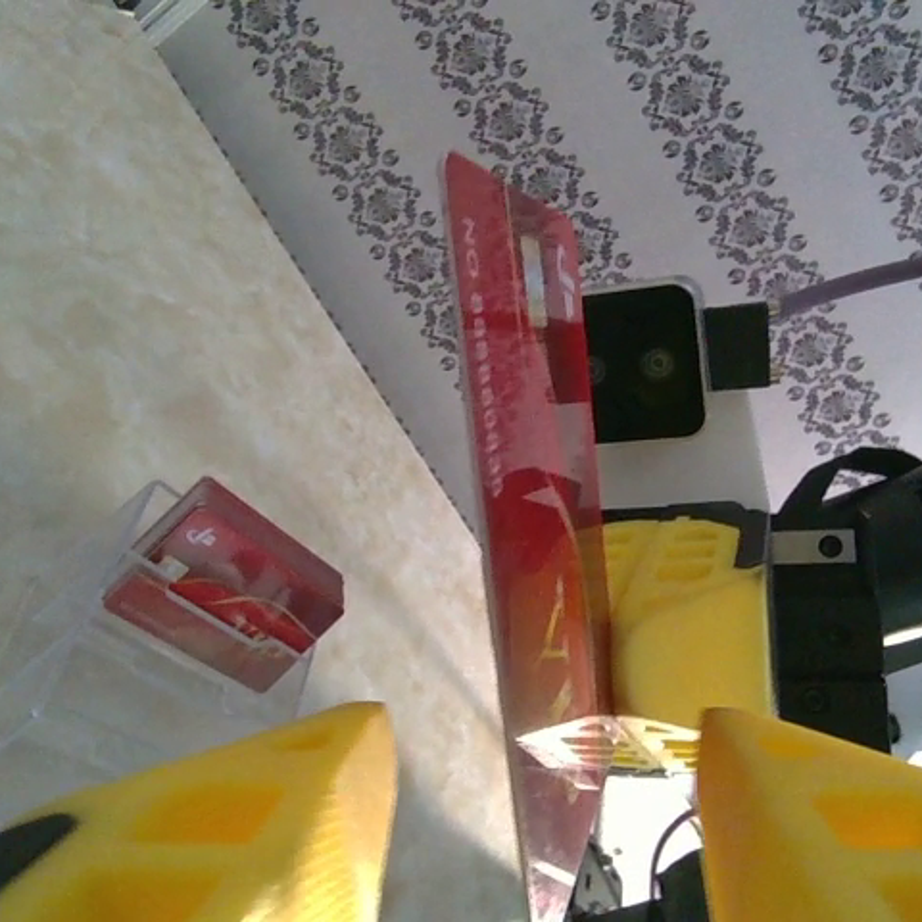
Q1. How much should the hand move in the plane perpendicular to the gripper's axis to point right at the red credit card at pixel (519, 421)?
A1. Left by 0.1 inches, up by 1.2 inches.

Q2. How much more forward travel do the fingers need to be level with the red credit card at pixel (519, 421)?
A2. 1.1 inches.

